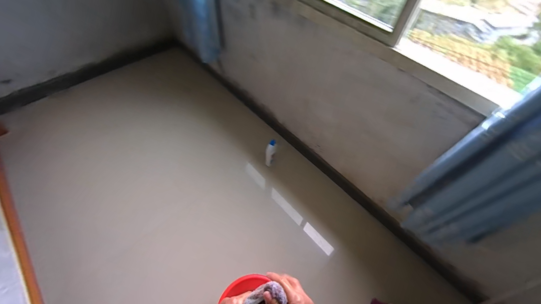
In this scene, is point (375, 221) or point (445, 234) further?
point (375, 221)

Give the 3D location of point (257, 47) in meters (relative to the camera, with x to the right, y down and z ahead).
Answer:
(-0.077, -0.646, 1.458)

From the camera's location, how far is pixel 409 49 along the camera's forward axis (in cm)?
84.0

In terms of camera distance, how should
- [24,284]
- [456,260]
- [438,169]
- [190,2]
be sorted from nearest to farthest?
[438,169] → [24,284] → [456,260] → [190,2]

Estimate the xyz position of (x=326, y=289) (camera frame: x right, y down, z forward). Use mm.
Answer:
(326, 798, 1370)

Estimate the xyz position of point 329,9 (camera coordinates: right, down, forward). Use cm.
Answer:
(24.1, -57.8, 96.4)

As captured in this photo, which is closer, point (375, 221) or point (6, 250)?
point (6, 250)

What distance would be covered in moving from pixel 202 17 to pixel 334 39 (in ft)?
2.798

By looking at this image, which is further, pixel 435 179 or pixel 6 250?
pixel 6 250

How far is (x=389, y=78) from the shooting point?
0.942m

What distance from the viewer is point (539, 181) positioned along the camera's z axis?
601mm

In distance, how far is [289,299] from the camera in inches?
16.09

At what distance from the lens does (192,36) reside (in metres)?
1.693

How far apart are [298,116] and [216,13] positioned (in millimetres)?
838

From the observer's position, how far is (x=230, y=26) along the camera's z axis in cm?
151.8

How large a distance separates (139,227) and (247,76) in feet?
4.049

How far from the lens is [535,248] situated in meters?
0.855

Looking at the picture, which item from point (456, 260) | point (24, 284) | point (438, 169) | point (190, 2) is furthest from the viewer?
point (190, 2)

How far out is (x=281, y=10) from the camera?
1.149 metres

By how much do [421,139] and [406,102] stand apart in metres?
0.163

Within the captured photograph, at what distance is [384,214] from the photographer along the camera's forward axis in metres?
1.336

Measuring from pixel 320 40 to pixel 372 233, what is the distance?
106.2 centimetres

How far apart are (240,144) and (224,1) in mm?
1432
